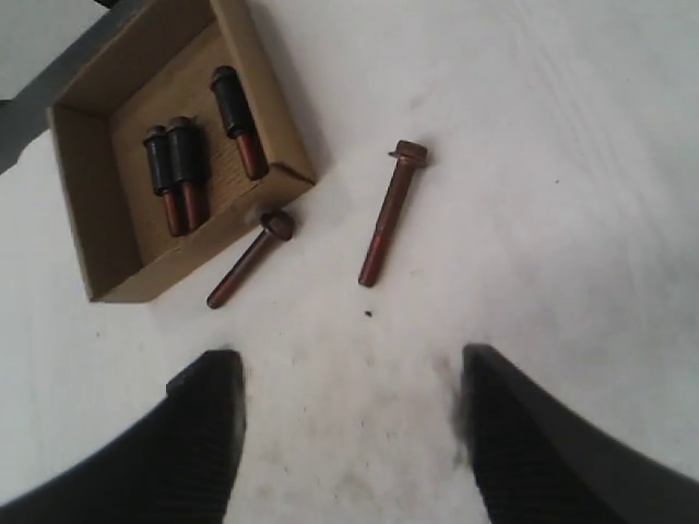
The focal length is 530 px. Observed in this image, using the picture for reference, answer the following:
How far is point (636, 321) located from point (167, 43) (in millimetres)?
323

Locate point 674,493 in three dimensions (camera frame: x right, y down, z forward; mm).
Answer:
(39, 31, 65)

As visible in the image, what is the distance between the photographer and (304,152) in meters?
0.300

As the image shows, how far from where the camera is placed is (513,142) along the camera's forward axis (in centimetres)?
24.5

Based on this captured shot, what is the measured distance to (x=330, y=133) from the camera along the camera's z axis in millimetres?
296

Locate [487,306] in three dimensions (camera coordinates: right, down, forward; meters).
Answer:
(0.061, 0.031, 0.240)

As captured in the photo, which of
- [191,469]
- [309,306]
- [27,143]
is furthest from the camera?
[27,143]

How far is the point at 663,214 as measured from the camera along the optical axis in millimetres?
211

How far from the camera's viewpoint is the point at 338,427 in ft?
0.879

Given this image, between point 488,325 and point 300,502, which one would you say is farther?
point 300,502

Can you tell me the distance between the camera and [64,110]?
1.243 ft

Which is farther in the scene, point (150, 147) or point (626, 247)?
point (150, 147)

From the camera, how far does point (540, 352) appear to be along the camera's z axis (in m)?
0.226

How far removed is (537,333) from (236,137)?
0.198m

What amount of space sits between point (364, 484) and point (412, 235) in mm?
121

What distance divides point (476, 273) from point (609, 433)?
8.1 centimetres

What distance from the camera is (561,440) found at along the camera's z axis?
7.9 centimetres

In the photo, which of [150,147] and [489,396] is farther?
[150,147]

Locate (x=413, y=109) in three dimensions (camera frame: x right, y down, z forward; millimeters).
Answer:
(32, -65, 273)

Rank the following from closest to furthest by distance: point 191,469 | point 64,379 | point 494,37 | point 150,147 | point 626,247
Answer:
1. point 191,469
2. point 626,247
3. point 494,37
4. point 150,147
5. point 64,379

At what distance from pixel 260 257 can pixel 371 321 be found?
80mm

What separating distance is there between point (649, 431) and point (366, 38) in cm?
22.8

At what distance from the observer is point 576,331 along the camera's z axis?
8.68 inches
